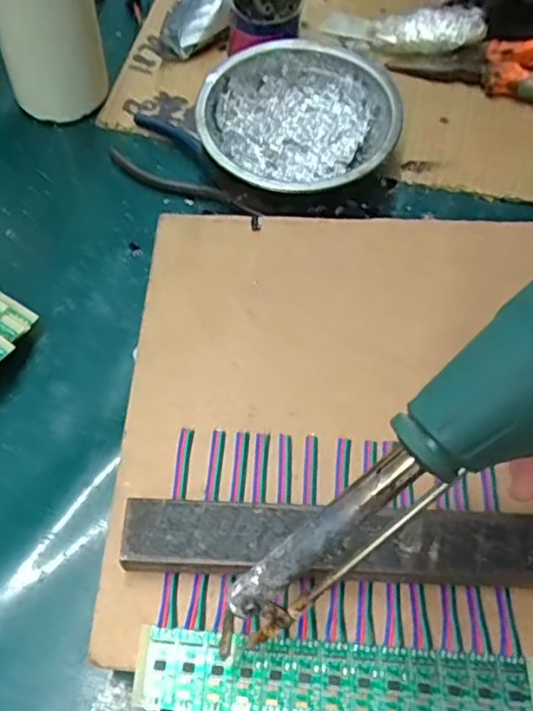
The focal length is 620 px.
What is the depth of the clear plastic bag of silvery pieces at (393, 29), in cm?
46.6
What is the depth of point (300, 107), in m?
0.392
